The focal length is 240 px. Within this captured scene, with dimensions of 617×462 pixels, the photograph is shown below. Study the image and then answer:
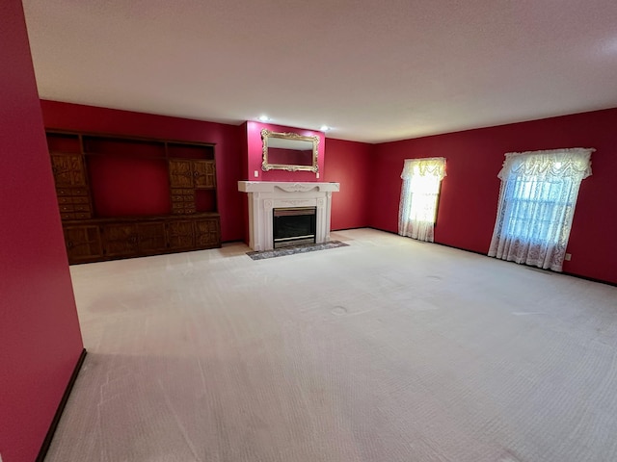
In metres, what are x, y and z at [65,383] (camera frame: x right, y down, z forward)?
(-1.56, 0.98, 1.56)

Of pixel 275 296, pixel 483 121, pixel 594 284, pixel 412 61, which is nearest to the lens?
pixel 412 61

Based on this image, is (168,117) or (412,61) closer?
(412,61)

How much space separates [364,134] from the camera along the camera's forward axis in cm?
559

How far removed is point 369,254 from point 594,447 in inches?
139

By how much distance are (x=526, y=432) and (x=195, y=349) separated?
7.48ft

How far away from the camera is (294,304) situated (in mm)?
2797

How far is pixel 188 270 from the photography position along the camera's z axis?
375 centimetres

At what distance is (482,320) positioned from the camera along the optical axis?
8.29ft

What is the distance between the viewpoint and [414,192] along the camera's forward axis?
598 cm

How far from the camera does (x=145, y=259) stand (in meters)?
4.25

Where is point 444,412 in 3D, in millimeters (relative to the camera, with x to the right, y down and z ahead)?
(844, 1124, 1514)

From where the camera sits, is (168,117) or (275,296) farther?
(168,117)

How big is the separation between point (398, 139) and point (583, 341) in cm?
512

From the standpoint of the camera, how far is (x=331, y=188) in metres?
5.61

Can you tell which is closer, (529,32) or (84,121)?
(529,32)

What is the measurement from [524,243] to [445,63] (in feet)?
12.2

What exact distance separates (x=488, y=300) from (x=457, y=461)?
226 centimetres

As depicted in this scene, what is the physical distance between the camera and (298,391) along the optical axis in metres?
1.65

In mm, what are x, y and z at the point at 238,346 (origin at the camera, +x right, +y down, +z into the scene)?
(-593, 986, 2078)

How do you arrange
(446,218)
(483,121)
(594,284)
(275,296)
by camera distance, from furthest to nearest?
1. (446,218)
2. (483,121)
3. (594,284)
4. (275,296)

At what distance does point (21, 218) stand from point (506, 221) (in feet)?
19.6

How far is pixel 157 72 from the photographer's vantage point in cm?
253
